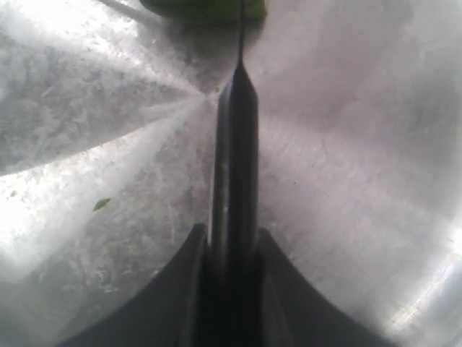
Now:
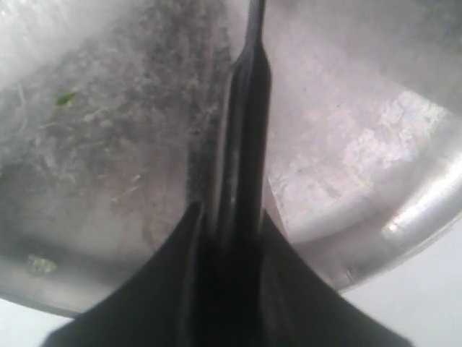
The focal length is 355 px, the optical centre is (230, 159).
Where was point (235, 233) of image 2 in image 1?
moved
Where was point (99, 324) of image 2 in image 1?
on the gripper
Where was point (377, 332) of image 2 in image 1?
on the gripper
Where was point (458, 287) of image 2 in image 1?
out of view
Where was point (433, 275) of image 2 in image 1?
out of view
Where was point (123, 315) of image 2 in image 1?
on the gripper
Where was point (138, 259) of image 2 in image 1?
out of view
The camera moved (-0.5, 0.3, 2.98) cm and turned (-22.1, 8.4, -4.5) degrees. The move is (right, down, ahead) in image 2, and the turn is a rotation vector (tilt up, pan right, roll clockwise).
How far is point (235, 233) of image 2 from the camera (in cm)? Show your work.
Same point in image 1: it moved, so can't triangulate
Depth ≈ 10.2 cm
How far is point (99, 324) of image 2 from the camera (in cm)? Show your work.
Same point in image 1: it moves with the camera, so can't triangulate
Depth ≈ 6.0 cm
